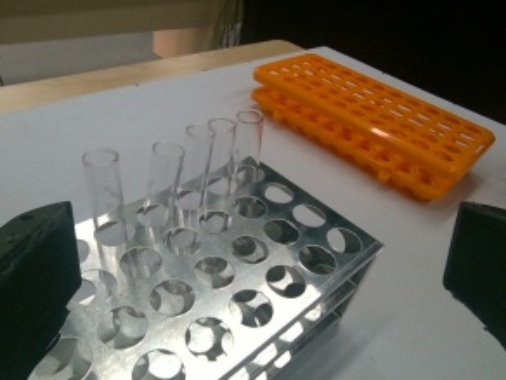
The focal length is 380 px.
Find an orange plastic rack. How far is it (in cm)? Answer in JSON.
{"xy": [411, 143], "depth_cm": 34.6}
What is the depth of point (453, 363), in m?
0.237
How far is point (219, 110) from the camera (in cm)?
45.1
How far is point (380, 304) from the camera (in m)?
0.264
